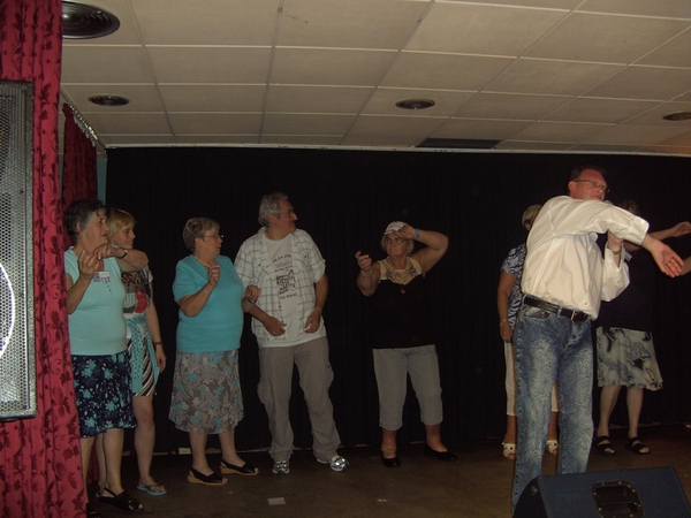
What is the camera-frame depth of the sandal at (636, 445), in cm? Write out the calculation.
Opposite edges: (627, 439), (649, 452)
Physical size parallel to the image plane ≈ 16.9 cm
Size in the image = √((649 − 627)² + (452 − 439)²) = 26 px
Focal length ≈ 740 px
Distance from the camera = focal length × physical size / size in the image = 740 × 16.9 / 26 = 481.0 cm
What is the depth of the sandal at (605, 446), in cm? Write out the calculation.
Opposite edges: (594, 445), (612, 445)
Physical size parallel to the image plane ≈ 12.4 cm
Size in the image = 612 − 594 = 18 px
Distance from the camera = focal length × physical size / size in the image = 740 × 12.4 / 18 = 509.8 cm
